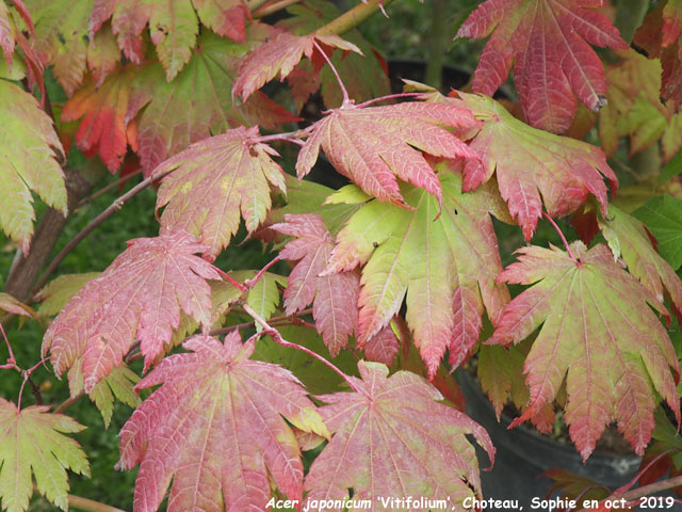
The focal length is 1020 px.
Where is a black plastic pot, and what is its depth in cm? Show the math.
Location: (534, 456)
Edge pixels: (466, 411), (619, 485)
Span in the image = sqrt((619 - 466)**2 + (485 - 411)**2) = 170 px
True span ~ 13.9 cm
Distance = focal length * true span / span in the image = 1020 * 13.9 / 170 = 83.4 cm
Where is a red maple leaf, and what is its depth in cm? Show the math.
Location: (388, 145)
Edge pixels: (298, 154), (480, 124)
Span in the image = sqrt((480 - 298)**2 + (154 - 124)**2) = 184 px
True span ~ 10.0 cm
Distance = focal length * true span / span in the image = 1020 * 10.0 / 184 = 55.4 cm
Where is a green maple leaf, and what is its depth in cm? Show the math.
Location: (590, 342)
Edge pixels: (533, 246), (648, 443)
Span in the image = sqrt((648 - 533)**2 + (443 - 246)**2) = 228 px
True span ~ 12.4 cm
Distance = focal length * true span / span in the image = 1020 * 12.4 / 228 = 55.5 cm
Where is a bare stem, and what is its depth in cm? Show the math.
Location: (94, 225)
Edge pixels: (33, 287), (173, 170)
Span in the image = sqrt((173 - 33)**2 + (287 - 170)**2) = 182 px
True span ~ 11.8 cm
Distance = focal length * true span / span in the image = 1020 * 11.8 / 182 = 66.1 cm
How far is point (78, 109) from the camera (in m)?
0.727
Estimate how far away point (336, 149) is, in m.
0.560
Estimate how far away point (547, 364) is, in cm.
55.2
